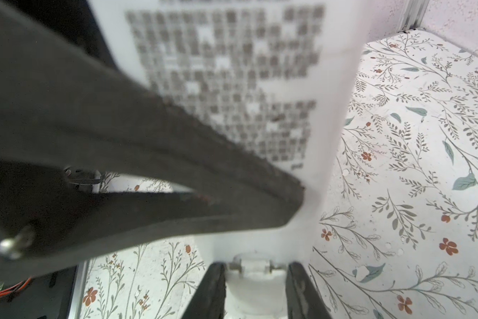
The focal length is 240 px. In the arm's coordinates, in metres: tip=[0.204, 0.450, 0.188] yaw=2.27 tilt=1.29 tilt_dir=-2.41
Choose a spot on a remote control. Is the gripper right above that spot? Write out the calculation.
Remote control: pixel (224, 61)
Spot straight below the gripper: (254, 275)
Error right in the picture ≈ 0.004 m
Error up in the picture ≈ 0.005 m
Picture right, in the arm's axes = (cos(yaw), sin(yaw)) = (cos(2.27), sin(2.27)) = (-0.644, 0.765)
Picture up, in the arm's axes = (-sin(yaw), cos(yaw)) = (-0.765, -0.644)
Move = error right * picture right + error up * picture up = 0.004 * (-0.644, 0.765) + 0.005 * (-0.765, -0.644) = (-0.006, 0.000) m
Goal = tip + move = (0.204, 0.450) + (-0.006, 0.000) = (0.198, 0.450) m
Length of the move = sqrt((-0.006)^2 + 0.000^2) = 0.006 m
Lined up (within 0.02 m)? 0.006 < 0.02, so yes
